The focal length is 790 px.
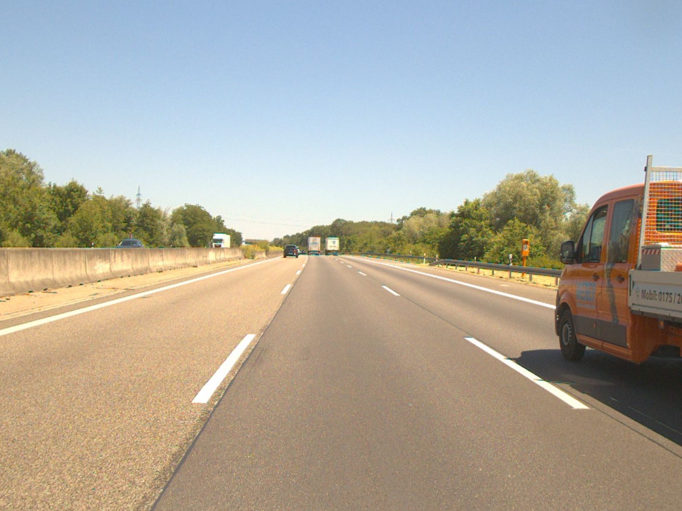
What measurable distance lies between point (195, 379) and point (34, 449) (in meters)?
3.10

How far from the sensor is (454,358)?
35.5ft

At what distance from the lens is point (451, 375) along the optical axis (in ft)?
30.7

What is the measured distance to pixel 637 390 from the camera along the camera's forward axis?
858 cm

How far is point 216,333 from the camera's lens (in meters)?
13.4

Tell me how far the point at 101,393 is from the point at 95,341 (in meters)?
4.27

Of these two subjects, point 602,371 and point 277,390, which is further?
point 602,371

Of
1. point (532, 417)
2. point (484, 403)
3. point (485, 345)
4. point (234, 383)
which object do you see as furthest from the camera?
point (485, 345)

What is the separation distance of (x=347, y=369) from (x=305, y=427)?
3086mm

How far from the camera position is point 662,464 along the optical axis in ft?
18.5

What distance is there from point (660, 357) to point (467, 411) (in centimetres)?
240

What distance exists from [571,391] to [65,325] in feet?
30.4

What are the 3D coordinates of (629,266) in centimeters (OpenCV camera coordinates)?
(335, 12, 917)

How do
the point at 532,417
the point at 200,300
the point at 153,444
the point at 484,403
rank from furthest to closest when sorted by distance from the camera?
the point at 200,300
the point at 484,403
the point at 532,417
the point at 153,444

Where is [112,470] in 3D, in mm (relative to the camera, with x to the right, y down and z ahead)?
(-1537, 1378, 5341)

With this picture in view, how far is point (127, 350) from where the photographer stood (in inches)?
432

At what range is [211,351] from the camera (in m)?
11.1

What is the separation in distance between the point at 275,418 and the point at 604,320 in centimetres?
497

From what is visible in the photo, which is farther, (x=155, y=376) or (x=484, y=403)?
(x=155, y=376)

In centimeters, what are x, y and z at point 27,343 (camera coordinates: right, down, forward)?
(-461, 123, 1162)

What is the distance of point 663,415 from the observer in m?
7.38

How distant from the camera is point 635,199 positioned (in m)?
9.24

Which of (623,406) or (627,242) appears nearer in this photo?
(623,406)
